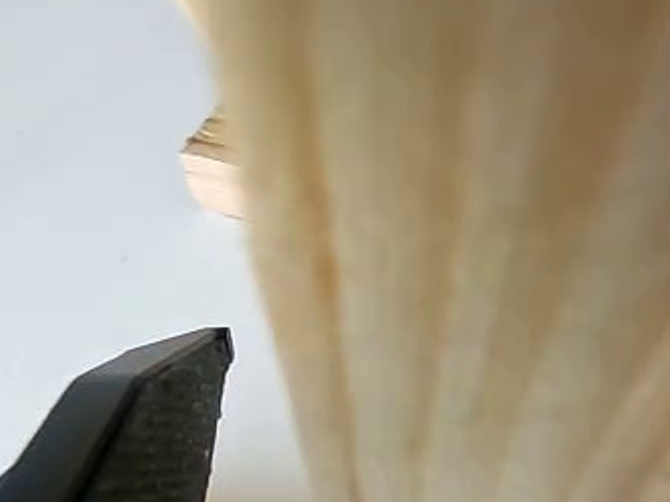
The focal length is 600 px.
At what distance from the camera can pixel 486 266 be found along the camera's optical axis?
58mm

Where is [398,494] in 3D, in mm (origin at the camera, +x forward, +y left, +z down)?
(62, -7, 26)

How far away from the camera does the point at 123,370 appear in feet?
0.242

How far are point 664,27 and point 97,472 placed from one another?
6.3 centimetres

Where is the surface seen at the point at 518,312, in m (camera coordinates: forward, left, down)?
(0.055, -0.017, 0.006)

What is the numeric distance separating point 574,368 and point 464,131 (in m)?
0.023

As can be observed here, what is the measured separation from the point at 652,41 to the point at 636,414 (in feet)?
0.100

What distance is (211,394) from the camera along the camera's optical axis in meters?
0.090

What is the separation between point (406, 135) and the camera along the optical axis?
0.166 ft

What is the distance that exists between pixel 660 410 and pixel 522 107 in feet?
0.095

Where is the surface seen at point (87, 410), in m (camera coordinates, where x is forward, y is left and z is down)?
(0.066, 0.027, 0.017)

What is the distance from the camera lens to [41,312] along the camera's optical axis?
0.670ft

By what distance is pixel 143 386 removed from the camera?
0.069 meters

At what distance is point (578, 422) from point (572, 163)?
2.3 centimetres

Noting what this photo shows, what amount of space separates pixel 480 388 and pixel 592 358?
0.010 meters

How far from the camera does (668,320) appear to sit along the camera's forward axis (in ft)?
0.177

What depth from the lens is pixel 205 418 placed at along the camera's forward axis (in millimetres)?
87

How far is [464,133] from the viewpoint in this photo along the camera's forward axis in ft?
0.158
